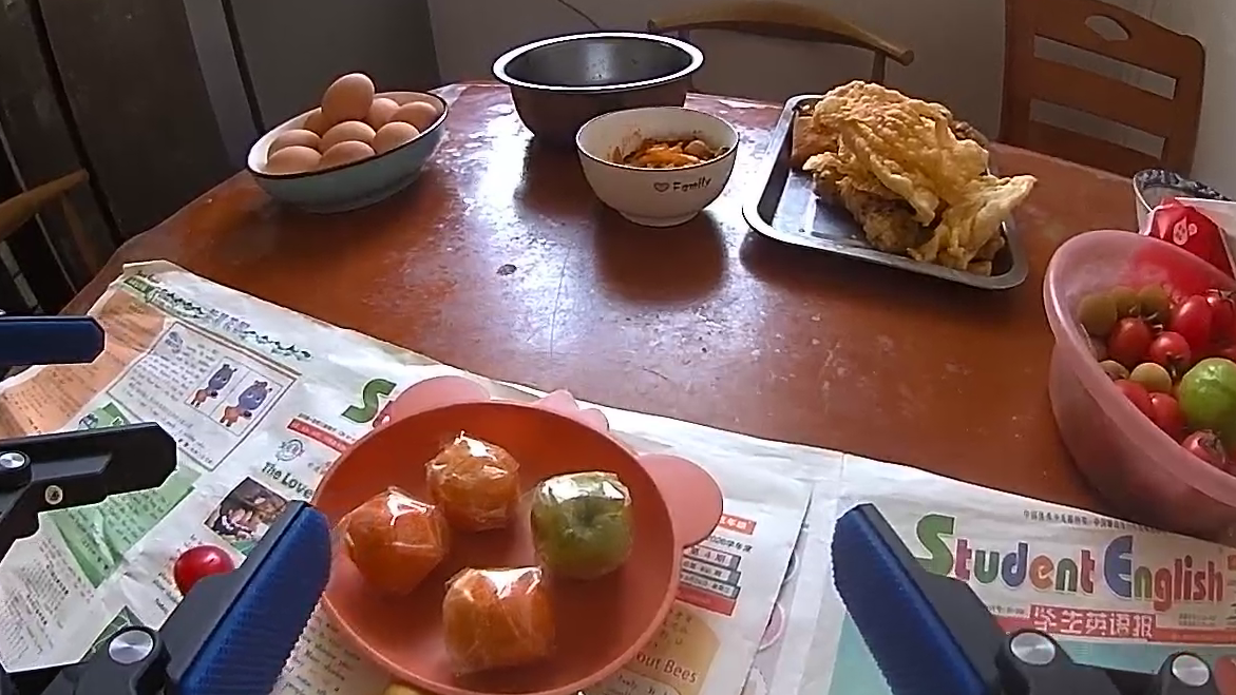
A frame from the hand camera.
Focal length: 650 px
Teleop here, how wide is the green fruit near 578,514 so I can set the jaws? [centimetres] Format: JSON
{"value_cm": 3.6}
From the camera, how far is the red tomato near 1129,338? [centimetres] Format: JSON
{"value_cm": 27.1}
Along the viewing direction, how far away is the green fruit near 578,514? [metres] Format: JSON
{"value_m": 0.222}
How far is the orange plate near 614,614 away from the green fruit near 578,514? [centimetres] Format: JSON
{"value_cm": 4.4}
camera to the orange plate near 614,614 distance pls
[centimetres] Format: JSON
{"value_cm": 22.8}
